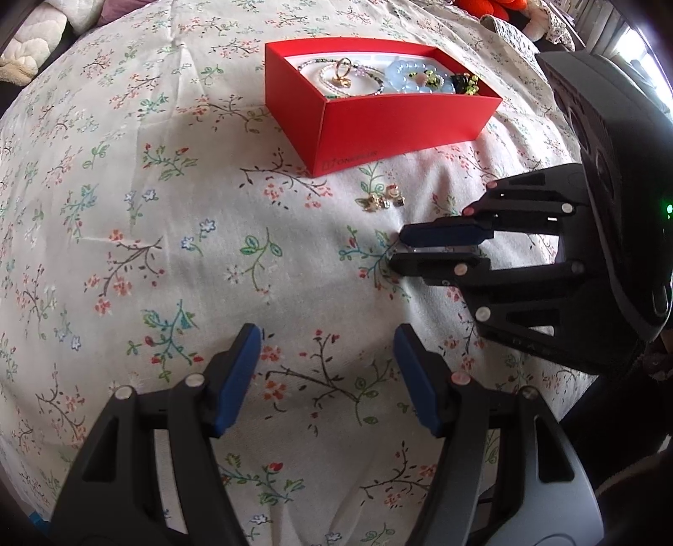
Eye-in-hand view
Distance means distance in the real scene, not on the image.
How far is it from point (268,394) over to point (236,368)? Roughly is fine. Don't use digits.
Answer:
Thirty-four millimetres.
Along the viewing direction, how far away is point (303,353)? Roughly is fine. Don't use digits.
Answer:
One hundred nineteen millimetres.
Is point (268,394) farther from the camera than point (263,284)?
Answer:
No.
